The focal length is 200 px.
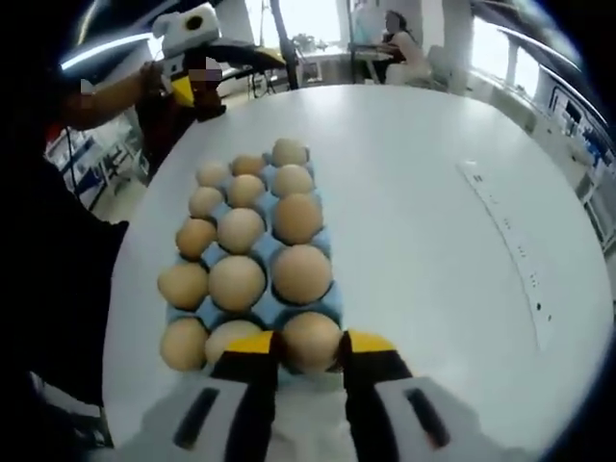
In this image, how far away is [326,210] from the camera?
0.682 ft

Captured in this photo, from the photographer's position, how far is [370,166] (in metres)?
0.243

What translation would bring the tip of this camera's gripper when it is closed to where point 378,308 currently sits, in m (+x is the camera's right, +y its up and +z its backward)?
(0.042, 0.000, -0.018)

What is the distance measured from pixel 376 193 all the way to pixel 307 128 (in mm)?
198

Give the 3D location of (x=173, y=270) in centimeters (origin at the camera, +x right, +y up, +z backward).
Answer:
(-10.8, -2.7, -13.2)

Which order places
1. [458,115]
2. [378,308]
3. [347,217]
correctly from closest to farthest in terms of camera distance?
[378,308] < [347,217] < [458,115]

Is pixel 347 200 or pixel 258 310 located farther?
pixel 347 200

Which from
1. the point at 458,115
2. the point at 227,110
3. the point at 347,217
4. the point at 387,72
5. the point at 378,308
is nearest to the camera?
the point at 378,308

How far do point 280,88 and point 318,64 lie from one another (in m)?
0.790

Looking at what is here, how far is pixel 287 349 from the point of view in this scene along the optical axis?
0.309ft

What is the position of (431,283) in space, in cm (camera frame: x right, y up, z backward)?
(10.5, -4.0, -15.0)

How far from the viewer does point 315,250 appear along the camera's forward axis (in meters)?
0.133

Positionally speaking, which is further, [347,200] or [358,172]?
[358,172]

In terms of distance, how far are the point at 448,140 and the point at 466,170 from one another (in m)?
0.093

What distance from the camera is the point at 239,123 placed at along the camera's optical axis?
39.6 cm

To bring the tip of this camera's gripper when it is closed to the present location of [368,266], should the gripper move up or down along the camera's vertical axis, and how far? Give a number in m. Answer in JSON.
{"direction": "up", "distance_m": 0.031}

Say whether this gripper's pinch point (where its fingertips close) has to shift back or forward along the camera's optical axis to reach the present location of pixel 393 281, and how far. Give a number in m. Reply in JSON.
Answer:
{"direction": "forward", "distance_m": 0.029}

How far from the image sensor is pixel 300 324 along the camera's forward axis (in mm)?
102

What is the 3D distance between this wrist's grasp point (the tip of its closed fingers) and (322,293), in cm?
2.0

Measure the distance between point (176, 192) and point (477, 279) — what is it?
0.422 meters

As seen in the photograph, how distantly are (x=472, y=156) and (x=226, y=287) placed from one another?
1.299ft

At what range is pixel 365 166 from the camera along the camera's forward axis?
243 mm

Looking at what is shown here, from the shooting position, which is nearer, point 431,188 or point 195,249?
point 195,249

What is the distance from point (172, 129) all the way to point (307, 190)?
0.594m

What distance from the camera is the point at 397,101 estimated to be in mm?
387

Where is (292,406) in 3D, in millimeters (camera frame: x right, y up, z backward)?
(-13, -120, -106)

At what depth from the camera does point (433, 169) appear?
0.753ft
